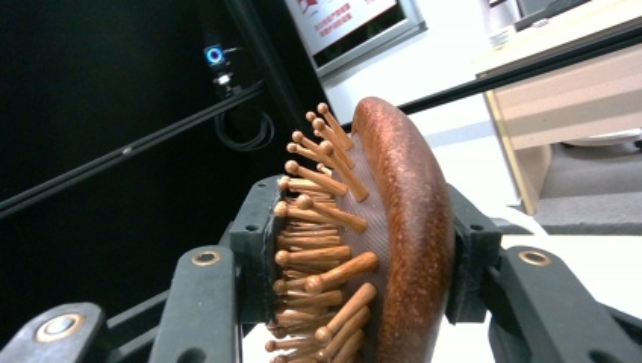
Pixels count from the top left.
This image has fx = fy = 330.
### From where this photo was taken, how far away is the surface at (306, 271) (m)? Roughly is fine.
0.09 m.

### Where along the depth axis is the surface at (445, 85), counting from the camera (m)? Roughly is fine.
1.34 m.

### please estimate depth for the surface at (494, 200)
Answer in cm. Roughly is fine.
149 cm.

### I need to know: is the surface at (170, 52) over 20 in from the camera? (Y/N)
Y.

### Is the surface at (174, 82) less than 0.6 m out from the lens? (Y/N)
N.

